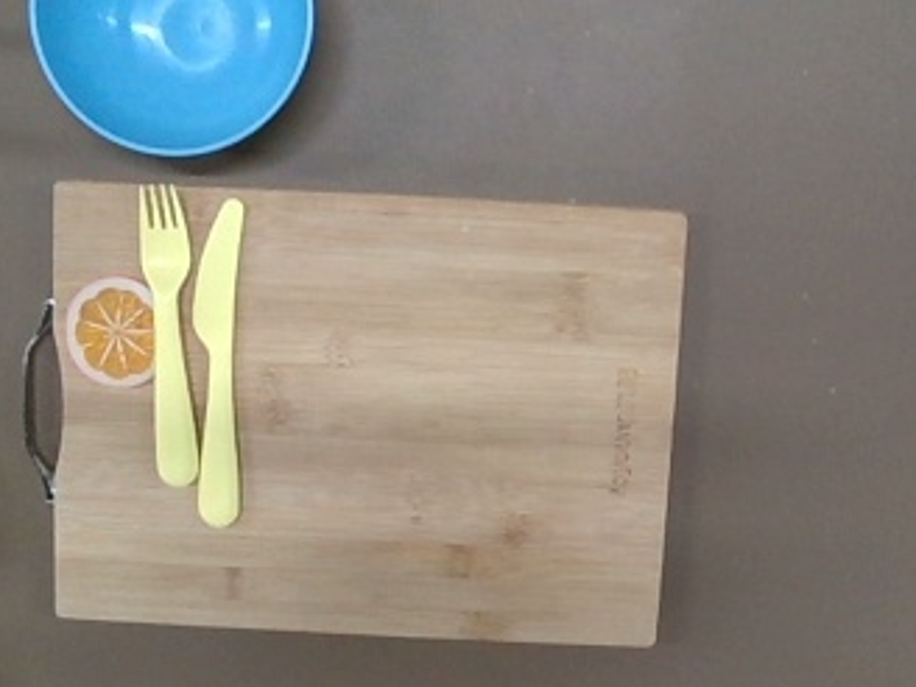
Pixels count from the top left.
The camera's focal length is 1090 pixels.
Would panning the wrist camera slightly right bring the orange at (115, 308) nearer the image centre?
A: no B: yes
=> A
Suppose the orange at (115, 308) moved straight down the image without any sideways drift. Would it end up in the right half of the frame?
A: no B: yes
=> A
